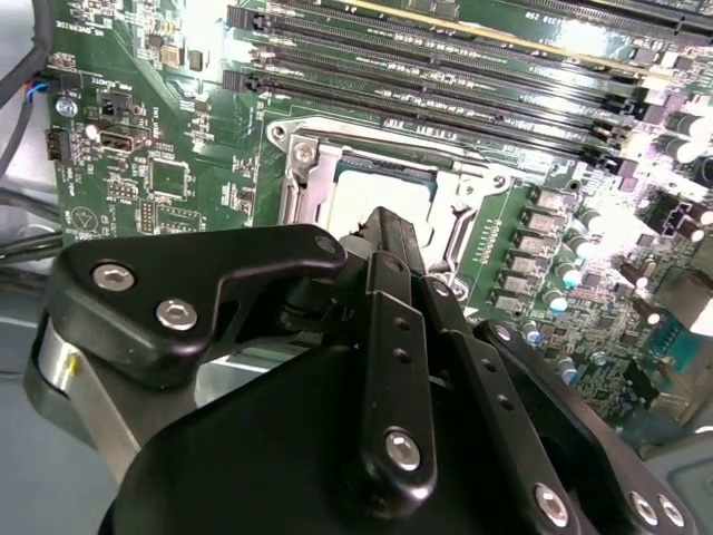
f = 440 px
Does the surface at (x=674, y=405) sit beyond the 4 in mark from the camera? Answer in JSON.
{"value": true}
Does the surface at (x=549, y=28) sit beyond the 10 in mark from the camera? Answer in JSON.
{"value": false}
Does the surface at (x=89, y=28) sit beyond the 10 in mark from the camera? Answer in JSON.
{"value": false}
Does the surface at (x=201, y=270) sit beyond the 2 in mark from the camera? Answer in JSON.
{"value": true}
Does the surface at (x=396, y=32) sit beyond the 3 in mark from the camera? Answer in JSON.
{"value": true}
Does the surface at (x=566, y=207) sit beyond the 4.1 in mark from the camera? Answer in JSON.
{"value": true}
